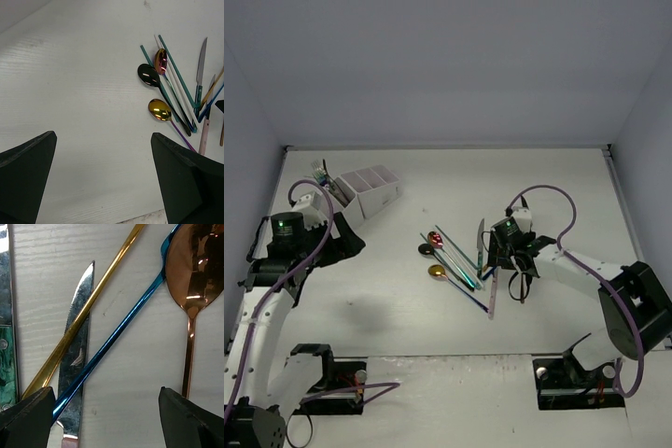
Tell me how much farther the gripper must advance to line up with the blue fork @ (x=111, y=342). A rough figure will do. 3 centimeters
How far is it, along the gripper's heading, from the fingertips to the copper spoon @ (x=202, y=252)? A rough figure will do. 4 centimeters
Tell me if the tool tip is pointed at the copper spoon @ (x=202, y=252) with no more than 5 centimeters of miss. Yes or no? no
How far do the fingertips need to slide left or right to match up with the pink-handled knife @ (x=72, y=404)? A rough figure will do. 2 centimeters left
